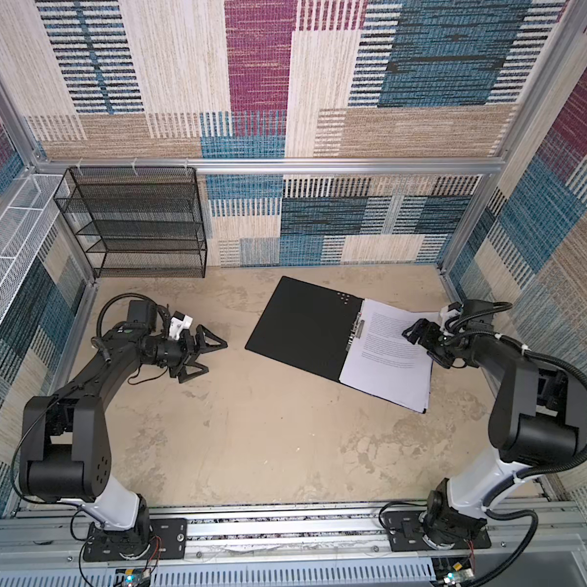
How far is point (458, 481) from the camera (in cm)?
64.0
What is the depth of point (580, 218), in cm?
74.9
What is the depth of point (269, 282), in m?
1.200
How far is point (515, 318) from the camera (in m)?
0.952
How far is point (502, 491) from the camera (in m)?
0.552
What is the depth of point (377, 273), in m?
1.226
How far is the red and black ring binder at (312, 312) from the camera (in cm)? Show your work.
Physical size: about 28.6 cm
Opposite edges: (266, 297), (358, 326)
Size in the image = sqrt((358 - 266)^2 + (326 - 297)^2) = 96 px
Focal length: about 370 px
Depth = focal length * physical size / size in the image = 370 * 28.6 / 96 = 110.2 cm
